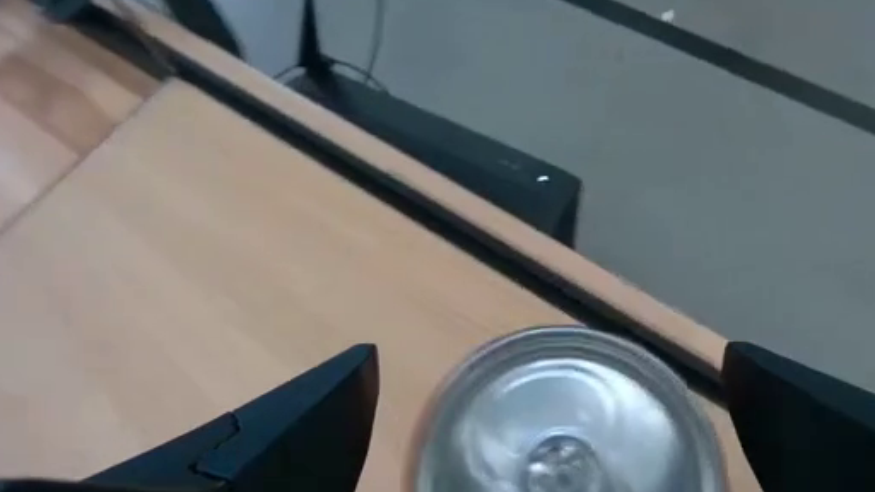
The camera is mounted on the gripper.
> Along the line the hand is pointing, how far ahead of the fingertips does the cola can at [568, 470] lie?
63 mm
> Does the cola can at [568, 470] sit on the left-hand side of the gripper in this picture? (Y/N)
N
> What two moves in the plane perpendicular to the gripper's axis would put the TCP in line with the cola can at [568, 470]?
12 mm to the right, then 81 mm down
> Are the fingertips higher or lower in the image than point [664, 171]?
lower
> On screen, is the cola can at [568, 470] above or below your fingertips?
below
